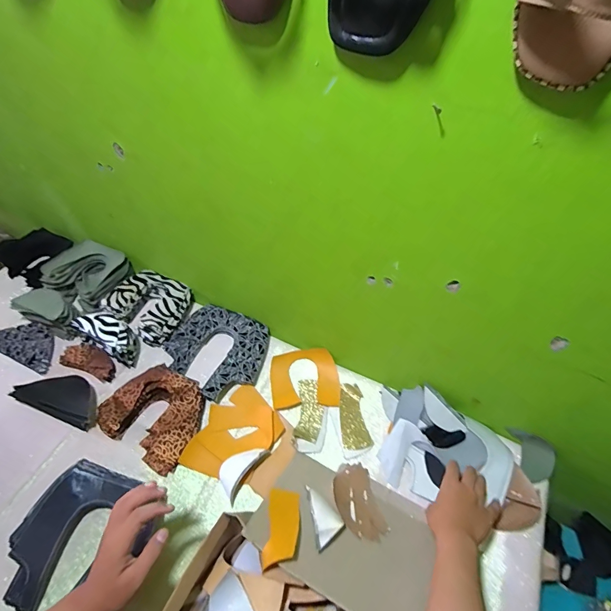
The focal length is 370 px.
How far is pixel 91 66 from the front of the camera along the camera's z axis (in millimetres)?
496

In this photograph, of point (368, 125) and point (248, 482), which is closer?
point (368, 125)

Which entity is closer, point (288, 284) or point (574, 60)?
point (574, 60)

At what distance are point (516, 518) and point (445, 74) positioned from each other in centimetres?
63.0

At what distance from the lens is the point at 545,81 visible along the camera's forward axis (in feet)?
0.968

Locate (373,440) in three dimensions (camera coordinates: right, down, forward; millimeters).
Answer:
(123, 242, 668)

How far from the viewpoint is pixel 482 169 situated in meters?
0.377

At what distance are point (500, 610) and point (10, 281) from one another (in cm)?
111.7

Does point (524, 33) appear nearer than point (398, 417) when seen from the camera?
Yes

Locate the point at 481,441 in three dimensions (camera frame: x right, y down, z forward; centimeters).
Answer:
(29.6, 22.9, 62.6)

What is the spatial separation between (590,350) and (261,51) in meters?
0.539

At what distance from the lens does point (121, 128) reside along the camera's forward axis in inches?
22.25

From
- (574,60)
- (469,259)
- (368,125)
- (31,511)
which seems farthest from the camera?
(31,511)

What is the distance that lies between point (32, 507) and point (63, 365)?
259 millimetres

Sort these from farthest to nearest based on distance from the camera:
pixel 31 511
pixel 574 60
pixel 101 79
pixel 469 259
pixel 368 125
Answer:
1. pixel 31 511
2. pixel 101 79
3. pixel 469 259
4. pixel 368 125
5. pixel 574 60

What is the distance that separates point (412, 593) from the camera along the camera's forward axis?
540mm

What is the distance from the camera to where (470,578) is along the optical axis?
1.410 feet

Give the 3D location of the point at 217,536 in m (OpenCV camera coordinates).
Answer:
(-0.114, 0.301, 0.484)

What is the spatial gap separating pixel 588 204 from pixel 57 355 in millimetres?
876

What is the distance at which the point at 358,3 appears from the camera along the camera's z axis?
0.312 m

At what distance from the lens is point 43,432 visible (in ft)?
2.150

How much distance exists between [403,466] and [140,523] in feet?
1.373

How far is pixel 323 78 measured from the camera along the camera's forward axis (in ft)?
1.265
